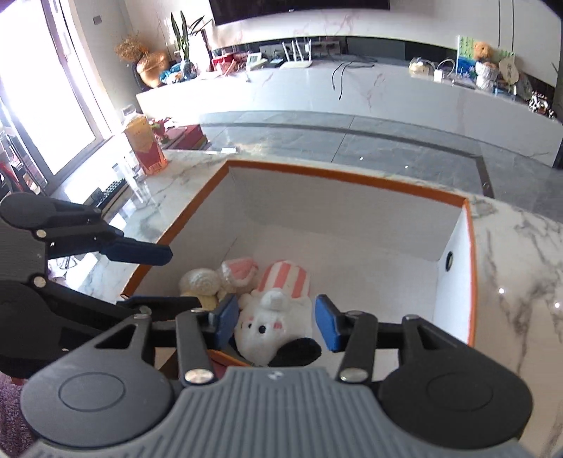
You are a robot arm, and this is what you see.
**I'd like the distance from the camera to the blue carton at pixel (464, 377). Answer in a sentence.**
I can't see the blue carton here.

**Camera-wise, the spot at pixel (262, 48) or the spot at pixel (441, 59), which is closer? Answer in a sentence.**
Of the spot at pixel (262, 48) and the spot at pixel (441, 59), the one in front from the camera's view is the spot at pixel (441, 59).

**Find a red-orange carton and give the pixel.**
(144, 148)

